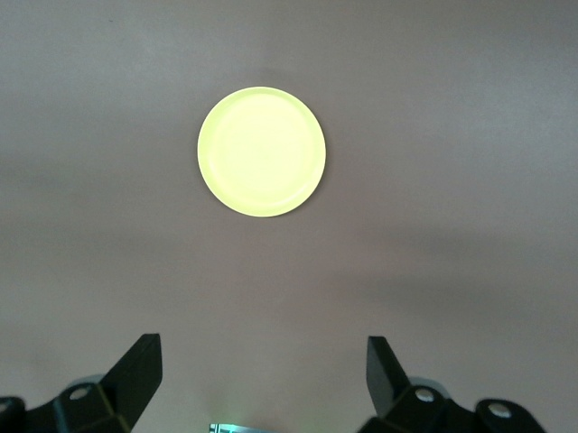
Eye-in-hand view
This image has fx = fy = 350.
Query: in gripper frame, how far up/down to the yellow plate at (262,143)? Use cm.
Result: 12.7 up
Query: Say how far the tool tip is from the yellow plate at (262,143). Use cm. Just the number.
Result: 39.0
